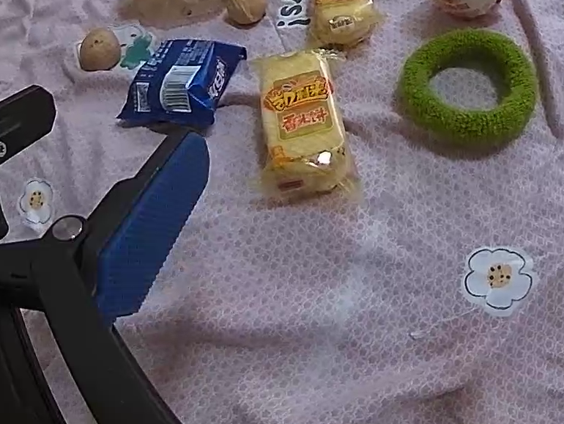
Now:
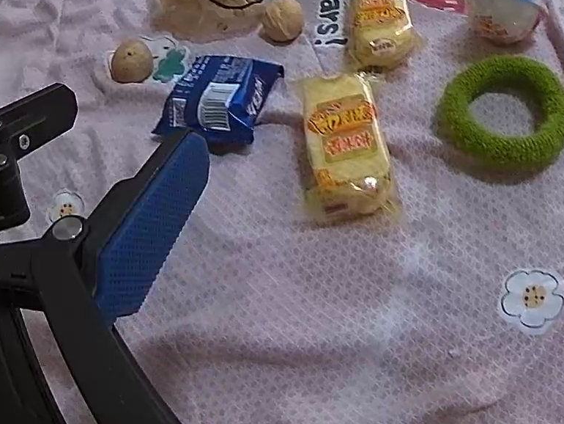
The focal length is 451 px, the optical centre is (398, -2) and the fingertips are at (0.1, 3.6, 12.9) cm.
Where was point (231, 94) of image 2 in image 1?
[192, 76]
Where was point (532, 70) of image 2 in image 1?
[495, 43]
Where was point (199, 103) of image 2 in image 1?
[161, 86]
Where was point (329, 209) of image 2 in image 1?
[284, 186]
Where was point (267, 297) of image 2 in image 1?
[223, 277]
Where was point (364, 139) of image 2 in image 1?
[319, 114]
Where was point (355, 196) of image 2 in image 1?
[310, 172]
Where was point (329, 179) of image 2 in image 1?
[283, 155]
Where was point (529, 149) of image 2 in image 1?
[491, 122]
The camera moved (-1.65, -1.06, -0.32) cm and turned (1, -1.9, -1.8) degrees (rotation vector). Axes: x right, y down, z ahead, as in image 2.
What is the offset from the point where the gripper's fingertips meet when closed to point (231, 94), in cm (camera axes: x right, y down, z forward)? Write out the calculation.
Match in image 1: (192, 76)
Lens distortion: too large to triangulate
Depth by eye ≈ 25.6 cm
Right of the camera ≈ -10.1 cm
Down from the camera ≈ 5.8 cm
Offset = (right, down, depth) - fingertips = (-10.1, 5.8, 25.6) - (0.1, 3.6, 12.9) = (-10.2, 2.2, 12.7) cm
Would closing now pinch that exact spot? no
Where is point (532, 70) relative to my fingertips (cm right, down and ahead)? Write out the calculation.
Match in image 1: (495, 43)
Lens distortion: too large to triangulate
Depth by eye ≈ 26.3 cm
Right of the camera ≈ 8.2 cm
Down from the camera ≈ 4.3 cm
Offset = (right, down, depth) - fingertips = (8.2, 4.3, 26.3) - (0.1, 3.6, 12.9) = (8.1, 0.7, 13.4) cm
Would closing now pinch that exact spot? no
